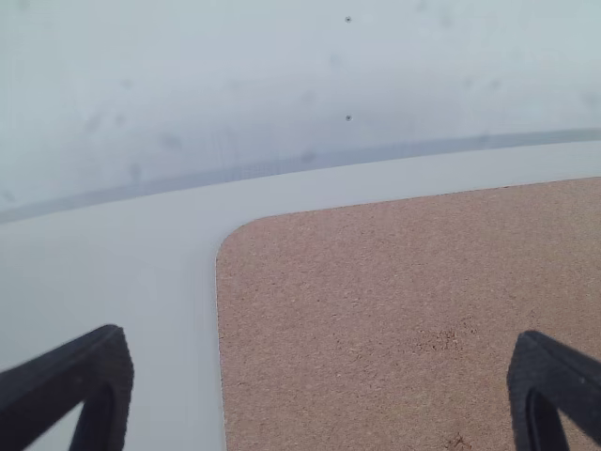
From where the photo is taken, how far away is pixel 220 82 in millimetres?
614

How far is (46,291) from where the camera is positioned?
32.3cm

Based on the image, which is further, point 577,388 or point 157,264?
point 157,264

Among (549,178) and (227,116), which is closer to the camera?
(549,178)

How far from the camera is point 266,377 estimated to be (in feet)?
0.912

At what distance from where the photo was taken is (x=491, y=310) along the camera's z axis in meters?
0.301

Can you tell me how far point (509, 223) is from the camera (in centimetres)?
35.0

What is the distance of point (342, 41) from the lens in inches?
23.62

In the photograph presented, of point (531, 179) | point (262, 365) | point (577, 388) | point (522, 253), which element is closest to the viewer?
point (577, 388)

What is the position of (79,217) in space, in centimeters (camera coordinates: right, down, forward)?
(-19.6, -1.4, 37.3)

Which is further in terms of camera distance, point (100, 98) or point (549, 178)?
point (100, 98)

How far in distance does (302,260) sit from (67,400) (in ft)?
0.876

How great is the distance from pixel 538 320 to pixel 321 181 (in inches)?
7.43

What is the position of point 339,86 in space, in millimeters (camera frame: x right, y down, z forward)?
(20, -191, 648)

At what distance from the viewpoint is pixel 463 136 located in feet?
2.420

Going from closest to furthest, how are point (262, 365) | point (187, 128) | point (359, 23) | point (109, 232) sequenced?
point (262, 365), point (109, 232), point (359, 23), point (187, 128)

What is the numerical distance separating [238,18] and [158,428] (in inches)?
18.37

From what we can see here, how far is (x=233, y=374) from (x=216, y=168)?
0.476m

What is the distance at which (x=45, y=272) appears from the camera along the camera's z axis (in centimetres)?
33.5

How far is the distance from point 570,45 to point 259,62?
1.466 ft

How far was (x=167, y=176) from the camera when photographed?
70.6 cm

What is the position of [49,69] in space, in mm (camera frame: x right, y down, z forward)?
(-348, -210, 537)

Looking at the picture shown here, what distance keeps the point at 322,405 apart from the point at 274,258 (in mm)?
108
